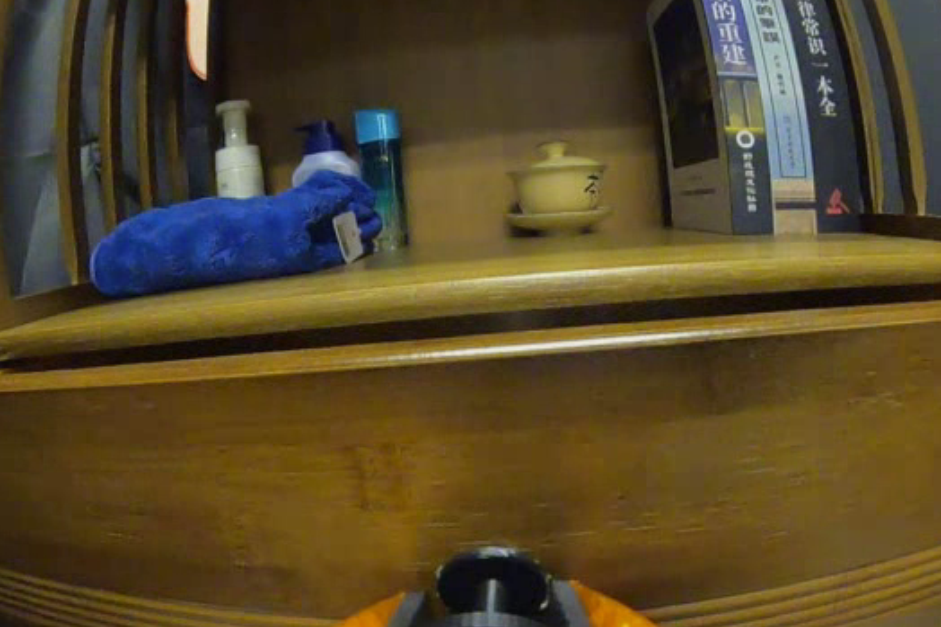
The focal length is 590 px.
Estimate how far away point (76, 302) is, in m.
0.325
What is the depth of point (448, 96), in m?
0.529
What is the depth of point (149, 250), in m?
0.324
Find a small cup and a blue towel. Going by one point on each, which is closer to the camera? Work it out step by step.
Small cup: at (557, 187), depth ≈ 46.2 cm
Blue towel: at (207, 241), depth ≈ 32.0 cm
Comparison: 32.0 < 46.2
Answer: blue towel
